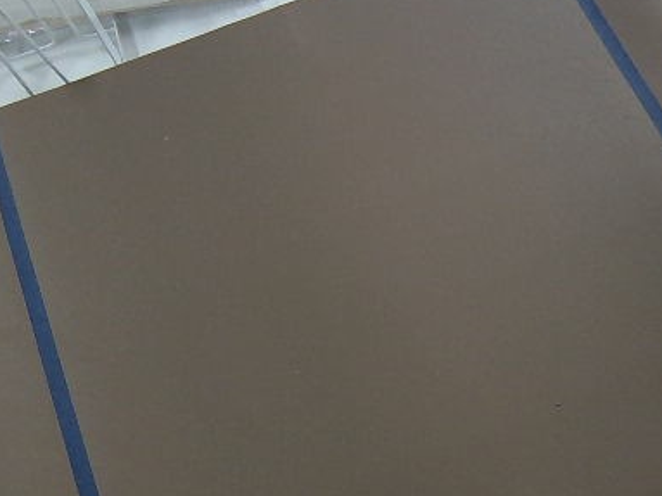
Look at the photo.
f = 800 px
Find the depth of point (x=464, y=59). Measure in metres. 0.53 m
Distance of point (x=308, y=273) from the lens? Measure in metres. 0.49 m
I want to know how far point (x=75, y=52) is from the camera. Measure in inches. 27 in
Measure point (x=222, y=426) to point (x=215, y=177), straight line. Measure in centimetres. 16 cm
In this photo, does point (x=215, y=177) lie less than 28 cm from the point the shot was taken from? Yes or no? no
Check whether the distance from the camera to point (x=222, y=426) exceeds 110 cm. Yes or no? no
